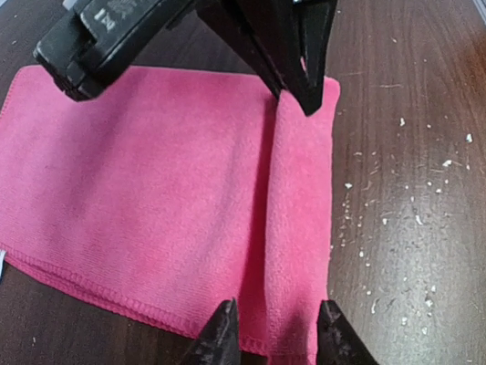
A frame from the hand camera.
sideways and up-down TCP shift to the pink towel near <160, 200> - Left by 62 millimeters, up by 2 millimeters
the pink towel near <160, 200> approach-axis distance ahead of gripper - 66 millimeters
